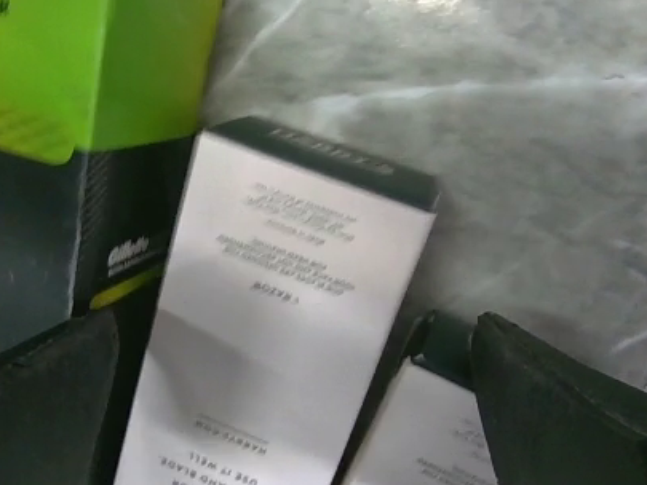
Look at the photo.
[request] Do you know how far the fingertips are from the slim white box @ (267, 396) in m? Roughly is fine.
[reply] 0.02m
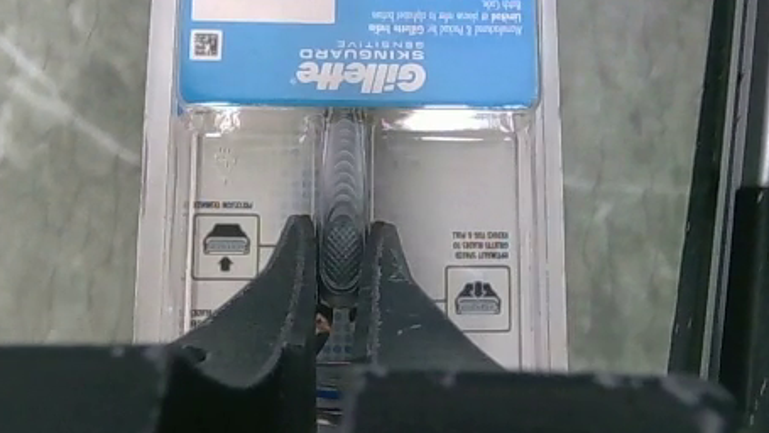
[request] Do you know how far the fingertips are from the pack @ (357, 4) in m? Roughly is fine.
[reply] 0.05m
